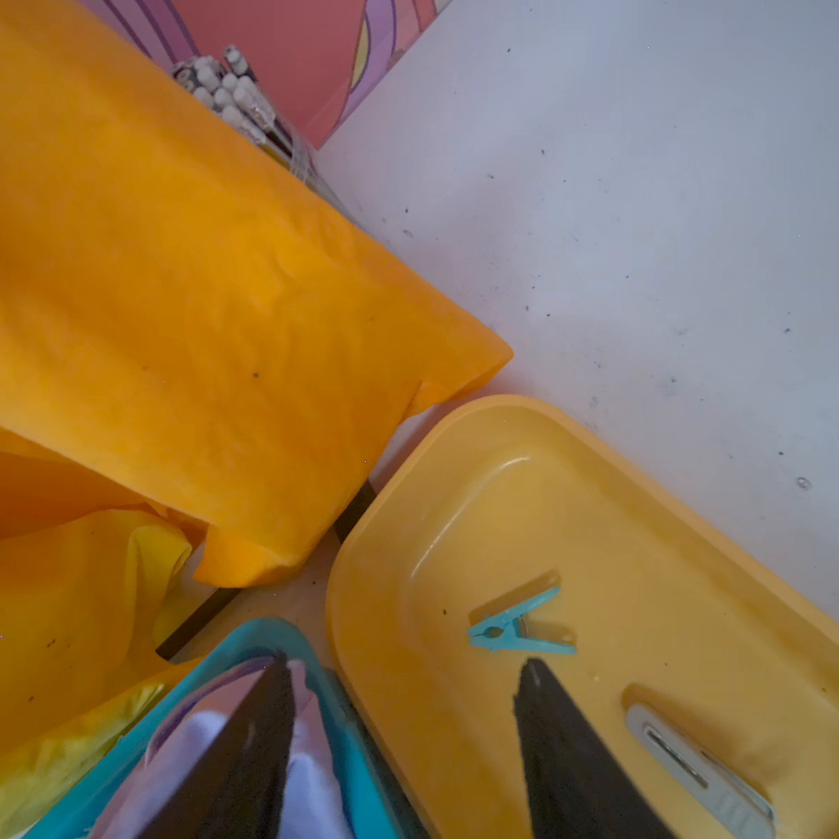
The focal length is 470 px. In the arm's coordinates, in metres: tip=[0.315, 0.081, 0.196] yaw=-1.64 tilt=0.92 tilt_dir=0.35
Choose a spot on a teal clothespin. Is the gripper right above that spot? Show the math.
Teal clothespin: at (519, 627)
Spot straight below the gripper: (572, 636)
Error right in the picture: about -0.027 m
Error up in the picture: about 0.003 m
Picture right, in the arm's axes = (cos(yaw), sin(yaw)) = (cos(-1.64), sin(-1.64)) = (-0.069, -0.998)
Picture up, in the arm's axes = (-sin(yaw), cos(yaw)) = (0.998, -0.069)
Move = error right * picture right + error up * picture up = -0.027 * (-0.069, -0.998) + 0.003 * (0.998, -0.069) = (0.005, 0.027) m
New position = tip + move = (0.315, 0.081) + (0.005, 0.027) = (0.320, 0.108) m
Length of the move = sqrt(0.005^2 + 0.027^2) = 0.027 m
Lined up (within 0.02 m)? 0.027 >= 0.02, so no
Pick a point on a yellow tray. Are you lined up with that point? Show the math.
Yellow tray: at (740, 655)
Spot straight below the gripper: (572, 636)
Error right in the picture: about 0.074 m
Error up in the picture: about -0.005 m
Picture right, in the arm's axes = (cos(yaw), sin(yaw)) = (cos(-1.64), sin(-1.64)) = (-0.069, -0.998)
Picture up, in the arm's axes = (-sin(yaw), cos(yaw)) = (0.998, -0.069)
Move = error right * picture right + error up * picture up = 0.074 * (-0.069, -0.998) + (-0.005) * (0.998, -0.069) = (-0.010, -0.074) m
New position = tip + move = (0.315, 0.081) + (-0.010, -0.074) = (0.305, 0.007) m
Length of the move = sqrt((-0.010)^2 + (-0.074)^2) = 0.075 m
Lined up (within 0.02 m)? 0.075 >= 0.02, so no
